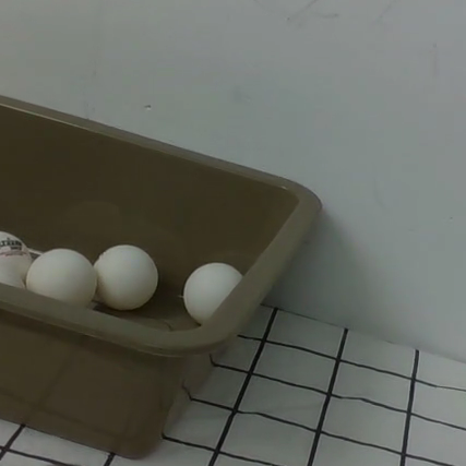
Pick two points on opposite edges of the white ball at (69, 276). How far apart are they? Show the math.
Actual size ≈ 3.8 cm
Endpoints: (32, 264), (95, 284)
Size in the image = sqrt((95 - 32)^2 + (284 - 264)^2) = 66 px
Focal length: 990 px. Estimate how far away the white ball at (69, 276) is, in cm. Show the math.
Distance = focal length * actual size / size in the image = 990 * 3.8 / 66 = 57.0 cm
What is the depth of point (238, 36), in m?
0.595
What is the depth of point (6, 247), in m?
0.580
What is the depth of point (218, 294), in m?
0.595
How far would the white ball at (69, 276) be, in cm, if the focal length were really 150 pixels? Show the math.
Distance = focal length * actual size / size in the image = 150 * 3.8 / 66 = 8.6 cm
